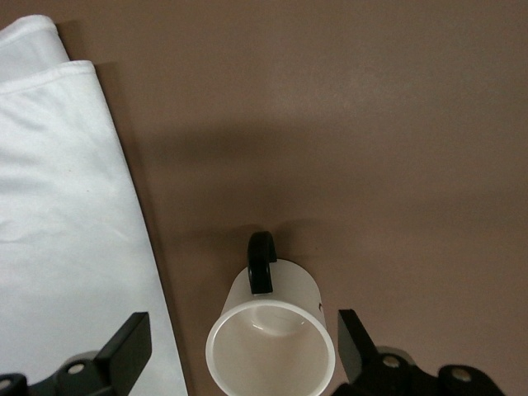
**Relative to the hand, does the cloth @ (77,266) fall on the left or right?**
left

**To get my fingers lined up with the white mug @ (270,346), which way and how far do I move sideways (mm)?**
right: 16 mm

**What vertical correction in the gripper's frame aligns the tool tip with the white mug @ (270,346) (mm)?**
down: 101 mm

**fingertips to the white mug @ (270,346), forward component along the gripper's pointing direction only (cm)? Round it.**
roughly 14 cm

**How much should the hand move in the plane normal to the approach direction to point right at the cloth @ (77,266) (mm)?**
left: 178 mm / down: 26 mm

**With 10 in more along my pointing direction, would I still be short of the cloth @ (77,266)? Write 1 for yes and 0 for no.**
0

